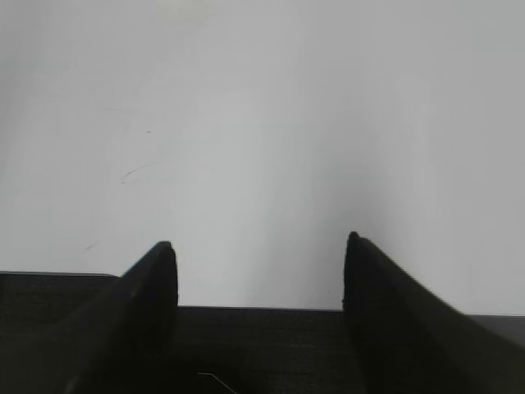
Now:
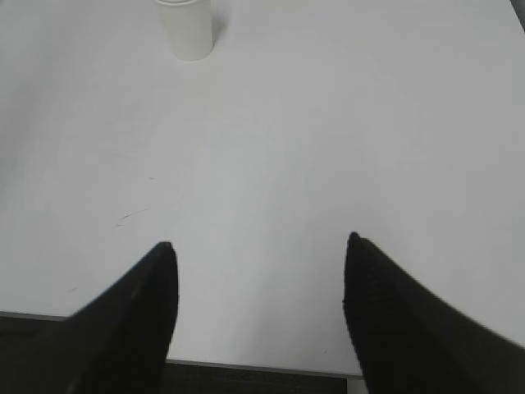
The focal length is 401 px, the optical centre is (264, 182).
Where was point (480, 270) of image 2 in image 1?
[475, 209]
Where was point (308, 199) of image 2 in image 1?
[309, 146]
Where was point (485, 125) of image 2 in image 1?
[490, 55]
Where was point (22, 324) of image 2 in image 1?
[48, 281]
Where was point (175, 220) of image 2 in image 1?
[179, 175]
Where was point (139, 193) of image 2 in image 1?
[141, 149]
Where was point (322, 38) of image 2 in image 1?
out of view
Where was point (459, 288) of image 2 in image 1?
[454, 228]
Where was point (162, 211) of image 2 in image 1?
[165, 166]
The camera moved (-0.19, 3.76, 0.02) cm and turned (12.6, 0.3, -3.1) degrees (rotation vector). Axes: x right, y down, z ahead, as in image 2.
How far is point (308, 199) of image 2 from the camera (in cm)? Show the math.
Match in image 1: (309, 146)
Lens distortion: small
Without the rotation = (309, 146) rotated by (-12.6, -0.3, 3.1) degrees = (307, 237)
Disparity in y = 237 - 199 = 38 px
Pixels from centre = 237 - 182 = 55 px
Depth = (focal length * move down - pixels from centre * move ahead) / disparity = (401 * 3.76 - 55 * 0.02) / 38 = (1507.76 - 1.1) / 38 = 1506.66 / 38 = 39.6 cm
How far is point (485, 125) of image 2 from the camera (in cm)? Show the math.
Match in image 1: (490, 55)
Lens distortion: small
Without the rotation = (490, 55) rotated by (-12.6, -0.3, 3.1) degrees = (482, 159)
Disparity in y = 159 - 125 = 34 px
Pixels from centre = 159 - 182 = -23 px
Depth = (focal length * move down - pixels from centre * move ahead) / disparity = (401 * 3.76 - (-23) * 0.02) / 34 = (1507.76 - (-0.46)) / 34 = 1508.22 / 34 = 44.4 cm
